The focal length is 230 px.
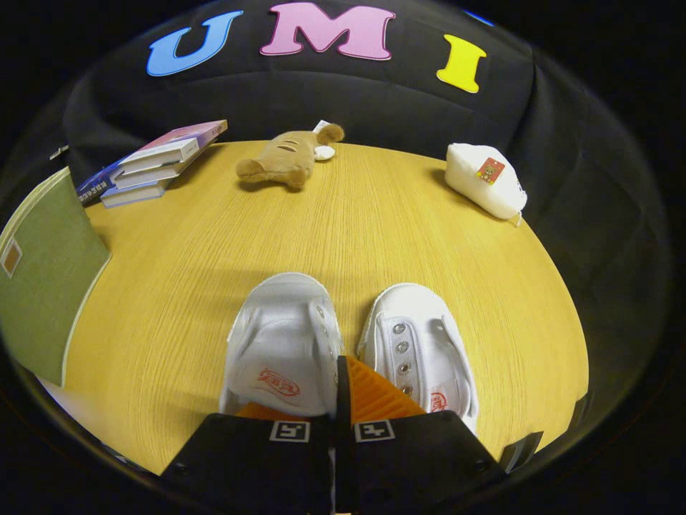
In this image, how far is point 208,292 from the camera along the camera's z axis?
219mm

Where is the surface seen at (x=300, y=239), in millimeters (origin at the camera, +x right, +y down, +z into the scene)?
(-52, -25, 286)

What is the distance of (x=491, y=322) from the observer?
0.728ft

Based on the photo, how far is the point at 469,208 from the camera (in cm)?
39.1

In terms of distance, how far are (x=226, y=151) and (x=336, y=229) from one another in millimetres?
455

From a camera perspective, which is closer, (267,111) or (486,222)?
(486,222)

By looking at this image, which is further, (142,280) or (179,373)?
(142,280)

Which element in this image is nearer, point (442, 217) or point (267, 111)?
point (442, 217)

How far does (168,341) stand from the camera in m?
0.17

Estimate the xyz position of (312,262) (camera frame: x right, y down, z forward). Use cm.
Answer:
(-3.4, 0.6, 26.3)

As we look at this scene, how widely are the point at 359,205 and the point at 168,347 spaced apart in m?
0.33

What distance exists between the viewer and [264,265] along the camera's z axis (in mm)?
253

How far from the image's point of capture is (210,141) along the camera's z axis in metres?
0.41

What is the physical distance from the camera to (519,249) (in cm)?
32.6

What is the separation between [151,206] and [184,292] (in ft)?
0.87

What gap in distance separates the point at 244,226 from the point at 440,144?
2.189ft

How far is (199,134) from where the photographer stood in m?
0.33
